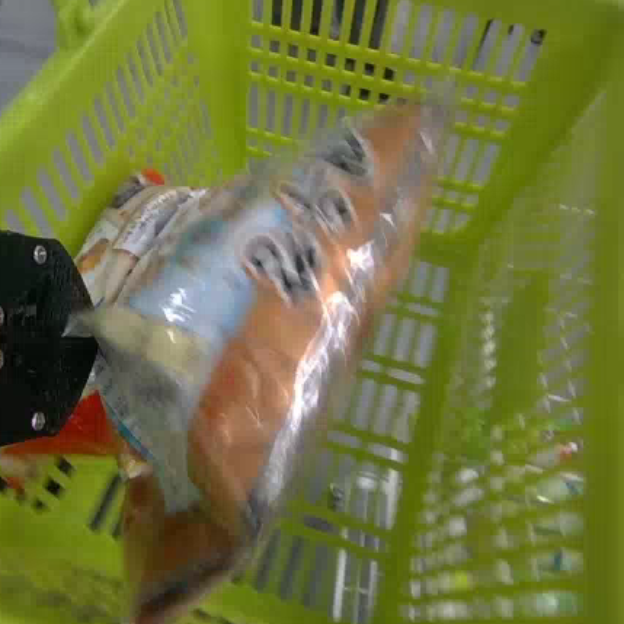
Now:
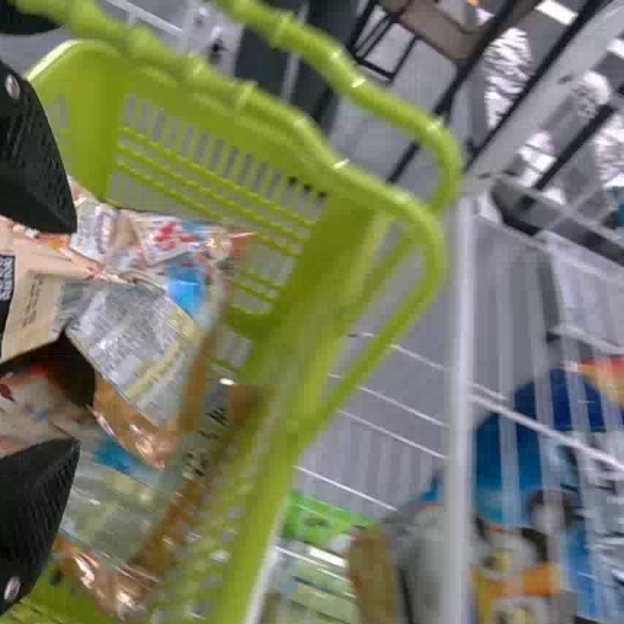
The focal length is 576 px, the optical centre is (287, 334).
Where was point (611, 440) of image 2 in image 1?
out of view
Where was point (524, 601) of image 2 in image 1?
out of view
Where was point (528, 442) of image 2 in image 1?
out of view
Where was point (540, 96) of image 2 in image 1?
out of view
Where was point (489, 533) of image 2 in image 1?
out of view
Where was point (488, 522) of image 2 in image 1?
out of view
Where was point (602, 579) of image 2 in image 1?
out of view
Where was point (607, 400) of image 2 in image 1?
out of view
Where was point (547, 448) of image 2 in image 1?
out of view
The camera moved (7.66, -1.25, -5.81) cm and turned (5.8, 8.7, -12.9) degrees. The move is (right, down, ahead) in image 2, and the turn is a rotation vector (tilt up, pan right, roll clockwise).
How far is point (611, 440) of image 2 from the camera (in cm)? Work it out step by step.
Match in image 1: out of view, so can't triangulate
Depth ~ 37.3 cm
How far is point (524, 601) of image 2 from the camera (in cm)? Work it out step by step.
Match in image 1: out of view, so can't triangulate
Depth ~ 36.7 cm
